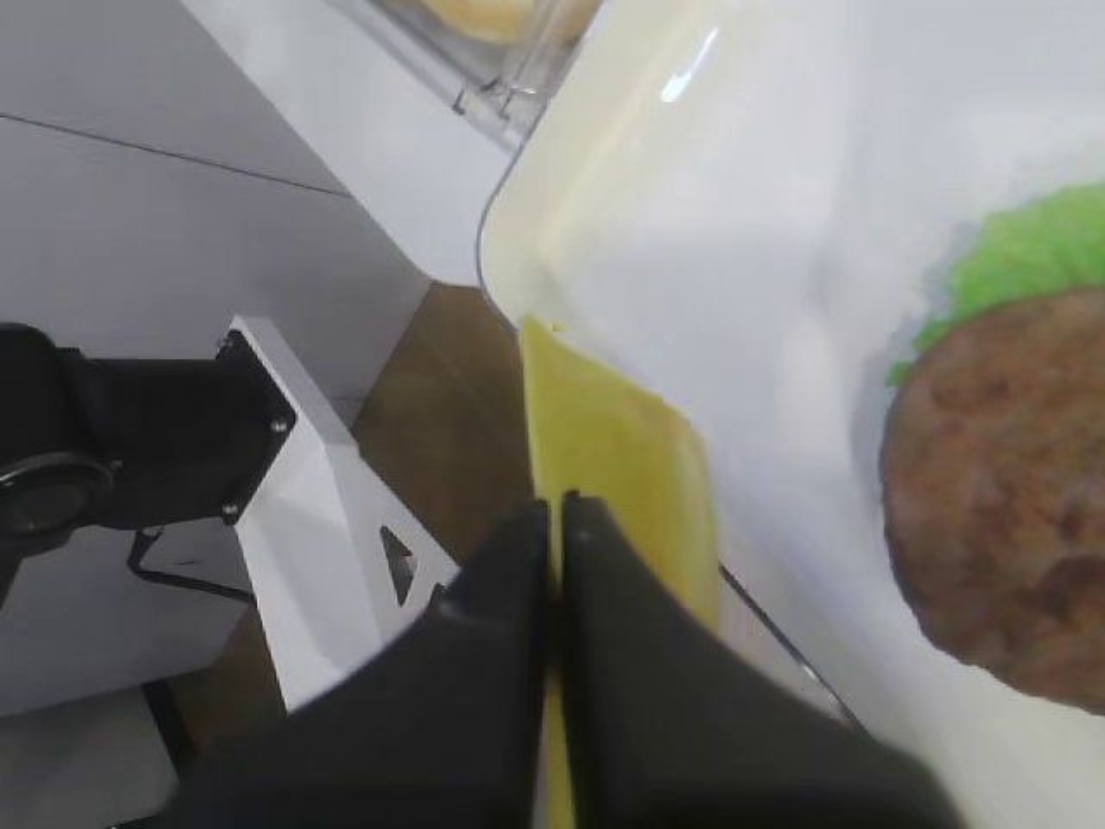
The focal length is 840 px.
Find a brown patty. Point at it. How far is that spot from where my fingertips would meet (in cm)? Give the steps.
Where the fingertips would meet: pixel (556, 621), depth ≈ 11.9 cm
Brown patty: pixel (995, 427), depth ≈ 18.4 cm
Forward = object depth − fingertip depth = 18.4 − 11.9 = 6.5 cm
Right of the fingertips ≈ 9.5 cm
Down from the fingertips ≈ -2.5 cm
Total distance = √(forward² + right² + down²) = √(6.5² + 9.5² + (-2.5)²) = 11.8 cm
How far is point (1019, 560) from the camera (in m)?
0.181
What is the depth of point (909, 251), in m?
0.234
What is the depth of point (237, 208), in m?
1.157
